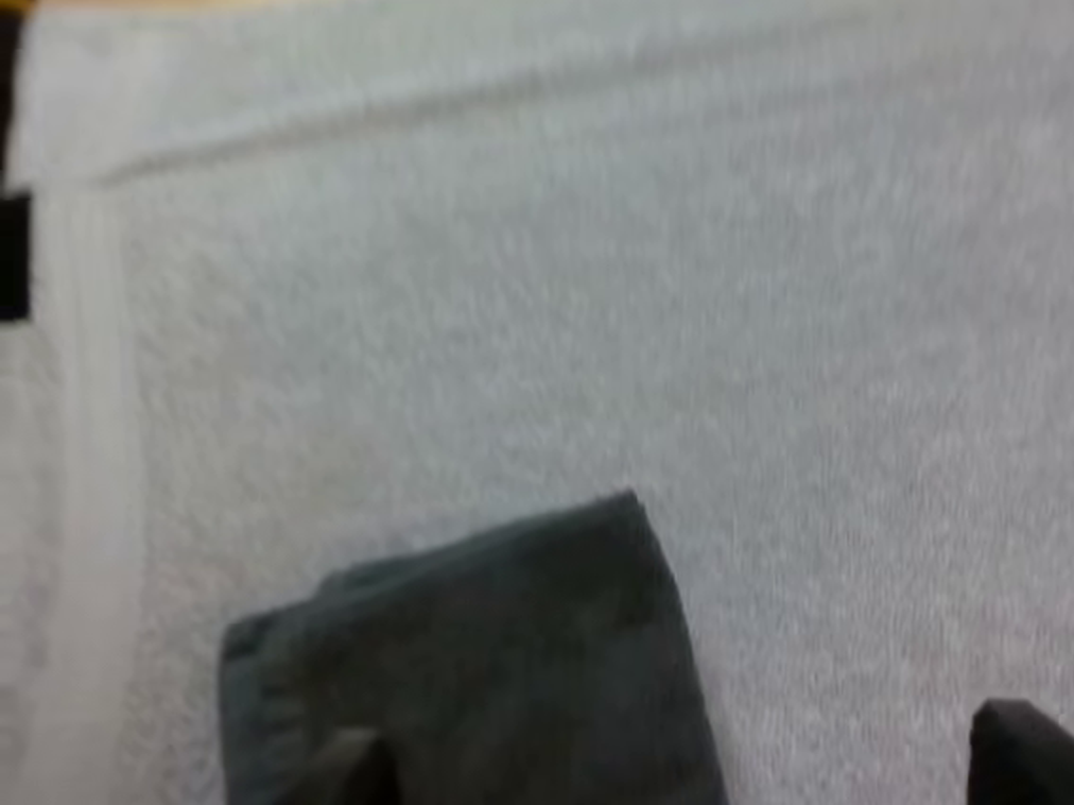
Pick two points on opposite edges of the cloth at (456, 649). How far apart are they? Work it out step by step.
Real span ~ 14.4 cm
Edge pixels: (224, 649), (689, 649)
Span in the image = 689 - 224 = 465 px
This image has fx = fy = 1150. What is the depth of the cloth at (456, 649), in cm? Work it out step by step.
Depth = focal length * real span / span in the image = 1150 * 14.4 / 465 = 35.6 cm
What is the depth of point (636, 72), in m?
0.459
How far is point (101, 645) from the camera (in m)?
0.376
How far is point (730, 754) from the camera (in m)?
0.348
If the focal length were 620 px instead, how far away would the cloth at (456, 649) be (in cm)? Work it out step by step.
Depth = focal length * real span / span in the image = 620 * 14.4 / 465 = 19.2 cm
